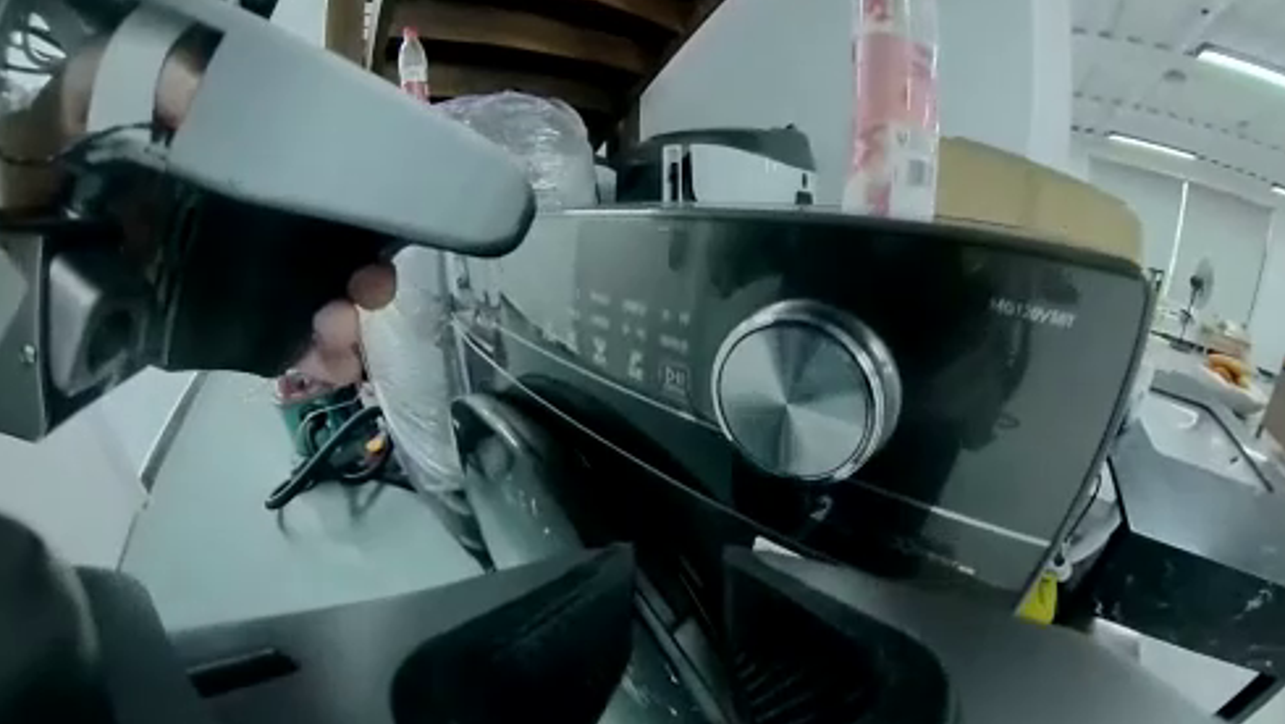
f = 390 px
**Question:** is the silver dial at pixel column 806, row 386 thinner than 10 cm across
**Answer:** Yep

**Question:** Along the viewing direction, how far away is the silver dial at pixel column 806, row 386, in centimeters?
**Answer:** 12.7

